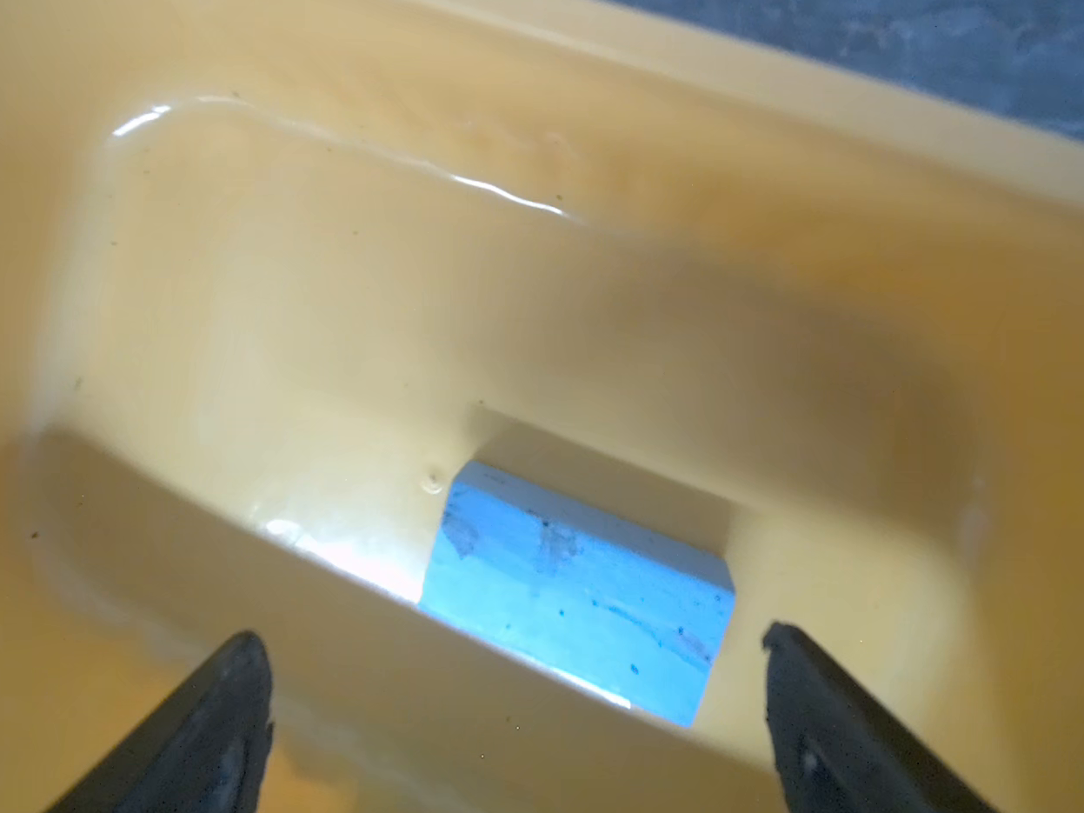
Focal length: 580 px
Question: How long is the pale blue block at pixel x=553, y=578, measured along its longest visible side?
[a] 12.4cm
[b] 5.9cm
[c] 8.6cm
Answer: b

